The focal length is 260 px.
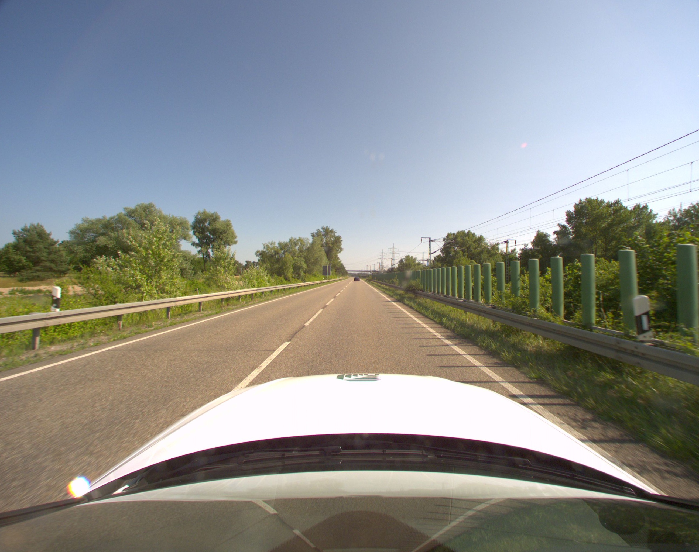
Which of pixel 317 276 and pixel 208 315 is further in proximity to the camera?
pixel 317 276

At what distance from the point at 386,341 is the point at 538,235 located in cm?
8064

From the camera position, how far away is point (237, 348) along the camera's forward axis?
5613mm

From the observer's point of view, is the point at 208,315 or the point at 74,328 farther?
the point at 208,315

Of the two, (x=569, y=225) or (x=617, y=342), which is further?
(x=569, y=225)

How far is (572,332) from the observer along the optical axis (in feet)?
13.9

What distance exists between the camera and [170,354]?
5.10m

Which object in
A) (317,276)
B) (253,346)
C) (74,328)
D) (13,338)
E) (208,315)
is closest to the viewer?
(253,346)

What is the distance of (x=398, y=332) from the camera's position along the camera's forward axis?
23.2 feet

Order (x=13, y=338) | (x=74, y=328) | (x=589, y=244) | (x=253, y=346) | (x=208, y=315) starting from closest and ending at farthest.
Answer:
(x=253, y=346) < (x=13, y=338) < (x=74, y=328) < (x=208, y=315) < (x=589, y=244)

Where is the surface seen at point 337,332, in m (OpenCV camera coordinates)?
(-0.46, 1.57, 7.11)

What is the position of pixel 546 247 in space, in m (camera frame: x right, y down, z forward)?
(50.05, -6.82, 68.16)

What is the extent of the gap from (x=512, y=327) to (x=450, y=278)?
4879mm

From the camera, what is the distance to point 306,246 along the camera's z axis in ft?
222

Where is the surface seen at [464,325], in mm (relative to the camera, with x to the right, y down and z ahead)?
(3097, 1404, 7342)

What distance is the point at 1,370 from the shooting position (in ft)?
14.3

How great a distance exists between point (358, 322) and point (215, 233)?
7363 cm

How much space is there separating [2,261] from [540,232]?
124 meters

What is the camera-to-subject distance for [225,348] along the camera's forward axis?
558 centimetres

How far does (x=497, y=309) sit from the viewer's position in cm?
741

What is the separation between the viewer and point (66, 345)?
6379 mm

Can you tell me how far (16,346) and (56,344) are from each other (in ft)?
2.59

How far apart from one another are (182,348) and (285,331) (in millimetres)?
2439
